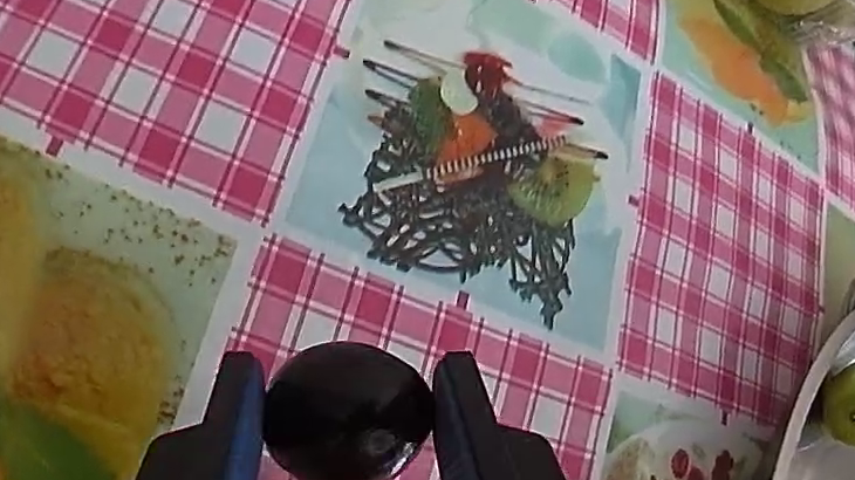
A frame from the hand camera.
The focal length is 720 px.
Q1. I need the width of the dark cherry at column 347, row 412. Give it in cm.
A1. 2.7 centimeters

